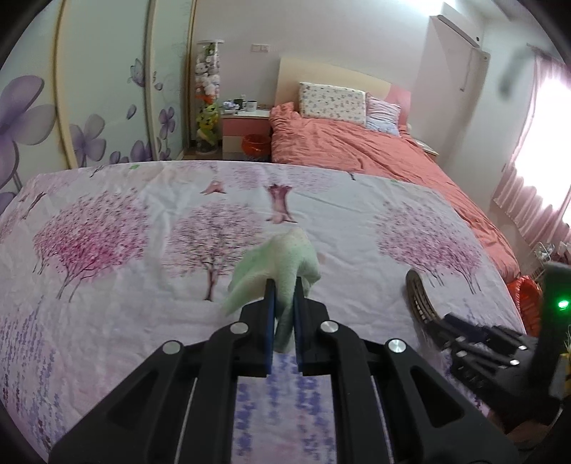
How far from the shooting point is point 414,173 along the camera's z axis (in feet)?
4.077

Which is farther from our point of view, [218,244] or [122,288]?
[218,244]

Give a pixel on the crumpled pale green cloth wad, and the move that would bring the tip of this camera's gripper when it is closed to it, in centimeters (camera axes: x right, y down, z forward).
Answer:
[282,260], offset (-0.1, -2.1, -1.3)

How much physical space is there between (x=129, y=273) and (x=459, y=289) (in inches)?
16.73

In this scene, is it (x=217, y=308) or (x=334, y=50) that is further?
(x=334, y=50)

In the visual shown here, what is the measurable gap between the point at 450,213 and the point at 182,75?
84.58 inches

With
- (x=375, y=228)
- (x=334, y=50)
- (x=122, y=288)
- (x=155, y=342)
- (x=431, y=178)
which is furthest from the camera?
(x=334, y=50)

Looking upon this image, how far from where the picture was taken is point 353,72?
1.654 meters

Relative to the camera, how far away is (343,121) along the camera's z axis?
69.48 inches

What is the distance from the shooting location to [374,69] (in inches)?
65.82

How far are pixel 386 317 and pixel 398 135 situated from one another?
7.400ft

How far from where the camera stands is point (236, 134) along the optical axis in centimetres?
174.7

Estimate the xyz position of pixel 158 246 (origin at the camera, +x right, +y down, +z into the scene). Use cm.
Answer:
(-14.6, 1.5, 22.5)

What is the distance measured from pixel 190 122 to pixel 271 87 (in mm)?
874

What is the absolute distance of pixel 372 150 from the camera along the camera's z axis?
1.386m

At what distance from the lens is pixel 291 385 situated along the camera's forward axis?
145 millimetres

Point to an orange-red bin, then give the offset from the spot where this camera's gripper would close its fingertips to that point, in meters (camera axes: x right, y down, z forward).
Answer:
(254, 145), offset (-0.236, -0.730, 1.494)

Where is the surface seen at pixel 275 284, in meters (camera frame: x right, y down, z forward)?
(-0.005, 0.026, 0.110)

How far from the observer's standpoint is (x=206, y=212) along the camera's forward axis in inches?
10.97
